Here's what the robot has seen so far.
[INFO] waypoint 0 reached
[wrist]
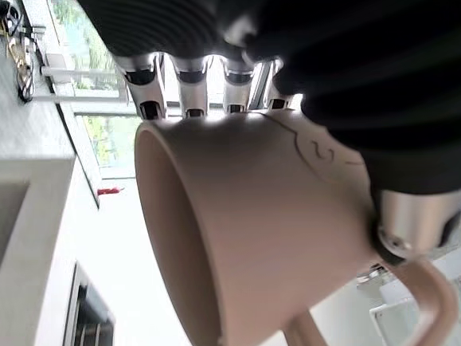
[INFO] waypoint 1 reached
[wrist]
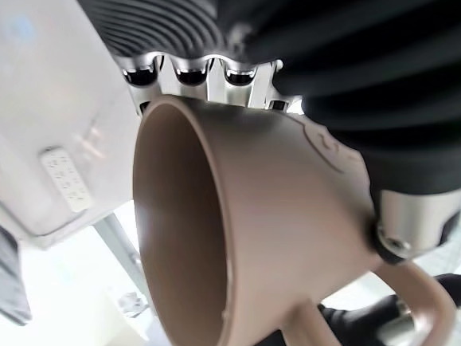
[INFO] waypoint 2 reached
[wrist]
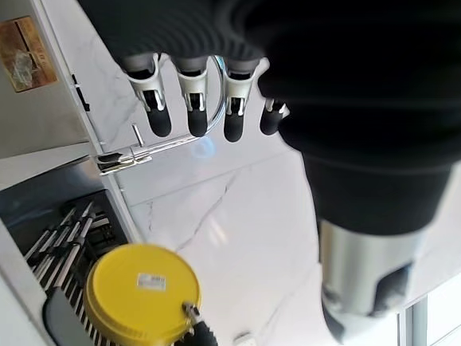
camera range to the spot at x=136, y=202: 0.652 m
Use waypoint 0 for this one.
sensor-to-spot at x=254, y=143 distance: 0.088 m
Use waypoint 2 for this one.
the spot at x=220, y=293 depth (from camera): 0.780 m
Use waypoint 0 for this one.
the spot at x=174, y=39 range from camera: 0.076 m
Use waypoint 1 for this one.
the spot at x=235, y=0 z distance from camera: 0.052 m
